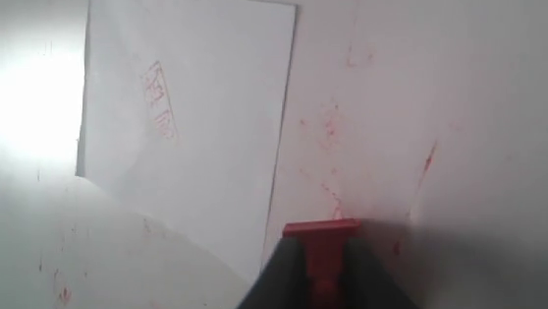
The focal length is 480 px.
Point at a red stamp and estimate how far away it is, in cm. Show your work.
Position in the image: (153, 81)
Edge pixels: (149, 68), (167, 137)
Apparent size = √((167 − 149)² + (137 − 68)²) = 71 px
Actual size ≈ 3.4 cm
Depth = focal length × actual size / apparent size = 480 × 3.4 / 71 = 23.0 cm
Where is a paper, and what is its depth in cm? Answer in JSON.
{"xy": [187, 69], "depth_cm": 20.3}
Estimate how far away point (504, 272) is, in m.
0.121
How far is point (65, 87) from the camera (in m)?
0.282
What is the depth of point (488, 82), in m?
0.122
